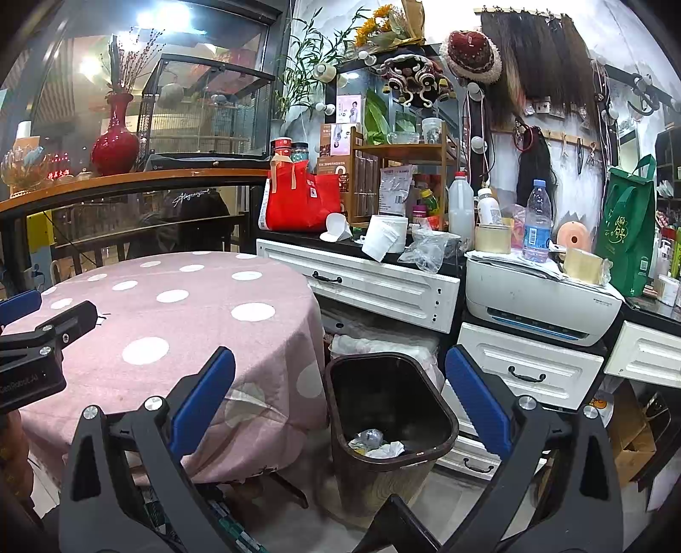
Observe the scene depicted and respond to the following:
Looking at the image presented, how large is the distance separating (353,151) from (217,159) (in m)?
0.538

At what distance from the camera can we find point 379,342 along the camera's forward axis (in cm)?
76.5

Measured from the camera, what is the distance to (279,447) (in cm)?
30.4

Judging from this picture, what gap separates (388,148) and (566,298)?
68.8 centimetres

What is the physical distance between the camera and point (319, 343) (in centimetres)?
47.7

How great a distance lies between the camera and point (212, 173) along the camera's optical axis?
31.63 inches

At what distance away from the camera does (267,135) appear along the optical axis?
1.091m

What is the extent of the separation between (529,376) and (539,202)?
422mm

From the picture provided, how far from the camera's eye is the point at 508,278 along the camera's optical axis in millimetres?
481

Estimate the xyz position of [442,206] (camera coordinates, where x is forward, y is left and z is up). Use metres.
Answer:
(0.729, -0.304, 0.208)

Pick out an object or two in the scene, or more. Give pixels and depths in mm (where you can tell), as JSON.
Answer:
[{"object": "cardboard box", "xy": [630, 434]}, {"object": "dark brown trash bin", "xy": [390, 419], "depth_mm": 615}, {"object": "red bag", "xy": [298, 200], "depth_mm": 899}, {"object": "printer", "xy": [541, 298], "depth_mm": 440}, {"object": "tissue roll", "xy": [385, 236], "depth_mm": 673}]

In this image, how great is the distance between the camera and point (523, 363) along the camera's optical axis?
0.516 metres

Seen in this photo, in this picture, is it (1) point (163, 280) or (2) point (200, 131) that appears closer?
(1) point (163, 280)

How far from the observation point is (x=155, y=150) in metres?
0.701

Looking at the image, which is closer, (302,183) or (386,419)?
(386,419)

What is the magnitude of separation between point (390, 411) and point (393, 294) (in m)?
0.317

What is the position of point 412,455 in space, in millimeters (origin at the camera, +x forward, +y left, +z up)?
(310, -104, -265)

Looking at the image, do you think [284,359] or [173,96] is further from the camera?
[173,96]
